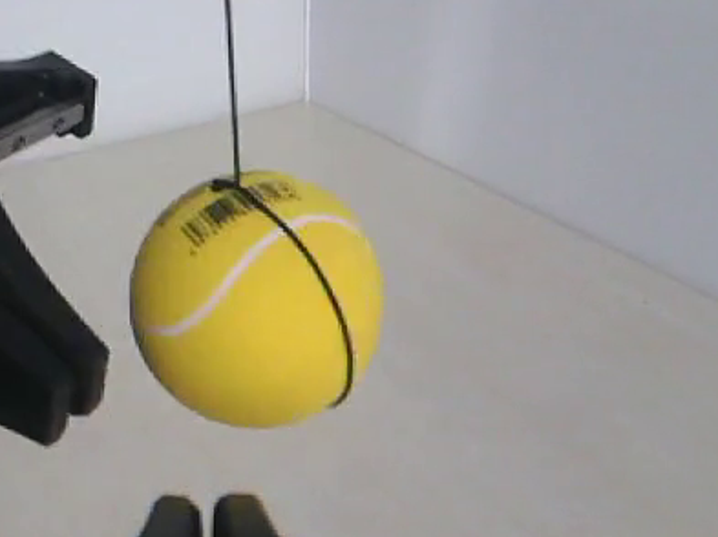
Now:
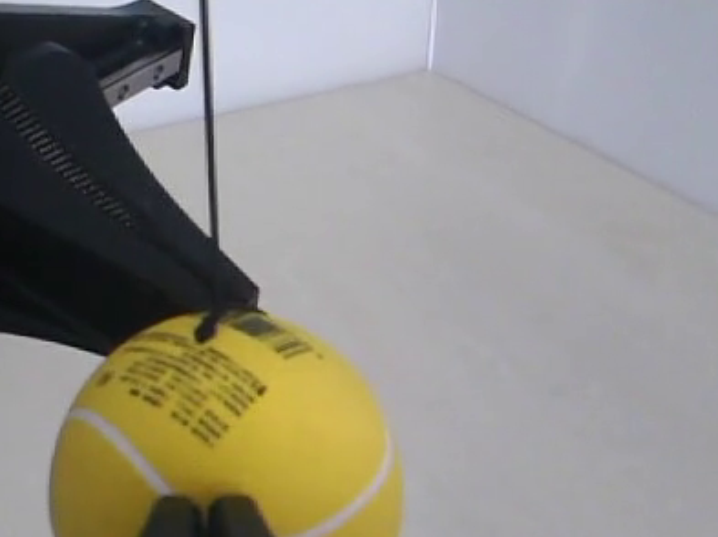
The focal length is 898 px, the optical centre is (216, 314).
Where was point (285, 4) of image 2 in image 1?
[166, 39]
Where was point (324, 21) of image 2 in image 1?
[204, 54]
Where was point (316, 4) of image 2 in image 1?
[196, 38]
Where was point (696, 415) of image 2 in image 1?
[545, 404]
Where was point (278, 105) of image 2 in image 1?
[165, 135]
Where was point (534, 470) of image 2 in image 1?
[401, 462]
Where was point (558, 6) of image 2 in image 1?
[417, 36]
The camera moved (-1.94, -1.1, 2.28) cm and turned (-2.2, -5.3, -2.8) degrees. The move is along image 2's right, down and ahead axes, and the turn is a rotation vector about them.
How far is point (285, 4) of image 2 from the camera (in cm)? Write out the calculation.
In image 1: (166, 39)
Lens distortion: small
Without the rotation = (166, 39) rotated by (2.2, 5.3, 2.8) degrees = (264, 1)
Shift in x = 264 - 285 = -21 px
Pixels from centre = 264 - 216 = 48 px
Depth = (focal length · move right - pixels from centre · move ahead) / shift = (898 · (-1.94) - 48 · 2.28) / (-21) = (-1742.12 - 109.44) / (-21) = -1851.56 / (-21) = 88.2 cm
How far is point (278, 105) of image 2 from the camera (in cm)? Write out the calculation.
In image 1: (165, 135)
Lens distortion: small
Without the rotation = (165, 135) rotated by (2.2, 5.3, 2.8) degrees = (258, 99)
Shift in x = 258 - 278 = -20 px
Pixels from centre = 258 - 216 = 42 px
Depth = (focal length · move right - pixels from centre · move ahead) / shift = (898 · (-1.94) - 42 · 2.28) / (-20) = (-1742.12 - 95.76) / (-20) = -1837.88 / (-20) = 91.9 cm
